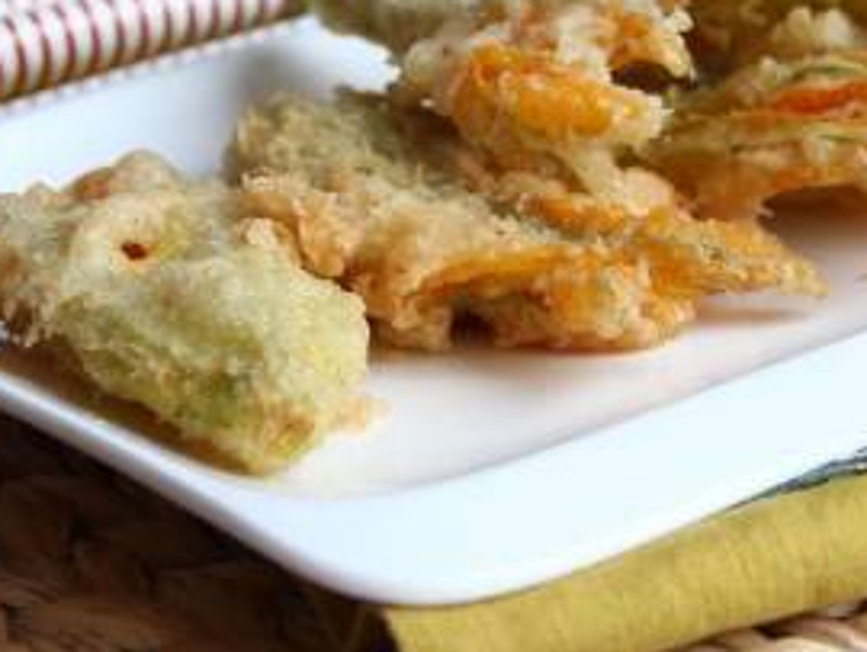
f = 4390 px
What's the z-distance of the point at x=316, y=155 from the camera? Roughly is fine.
I'd estimate 715 millimetres.
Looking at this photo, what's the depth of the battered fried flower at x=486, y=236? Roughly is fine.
683 millimetres from the camera.
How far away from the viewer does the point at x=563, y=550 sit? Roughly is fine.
About 627 millimetres.
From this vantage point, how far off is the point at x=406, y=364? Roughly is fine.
682 millimetres from the camera.
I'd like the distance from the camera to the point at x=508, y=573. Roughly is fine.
Looks like 624 millimetres.
